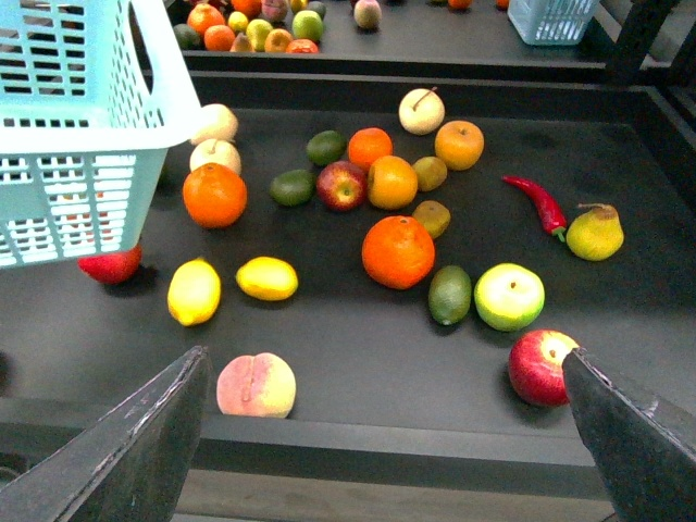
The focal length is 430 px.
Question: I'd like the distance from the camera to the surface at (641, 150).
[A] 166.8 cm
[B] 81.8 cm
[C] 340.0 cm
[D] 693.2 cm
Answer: [B]

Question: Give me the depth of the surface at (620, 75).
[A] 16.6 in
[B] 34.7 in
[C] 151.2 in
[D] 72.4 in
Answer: [B]

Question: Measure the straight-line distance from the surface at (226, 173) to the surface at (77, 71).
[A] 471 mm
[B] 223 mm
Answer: [B]

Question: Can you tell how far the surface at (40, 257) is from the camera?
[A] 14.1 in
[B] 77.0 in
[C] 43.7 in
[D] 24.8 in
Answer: [A]

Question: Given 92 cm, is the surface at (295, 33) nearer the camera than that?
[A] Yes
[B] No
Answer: [B]

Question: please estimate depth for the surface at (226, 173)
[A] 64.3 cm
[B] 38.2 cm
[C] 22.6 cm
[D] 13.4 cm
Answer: [A]

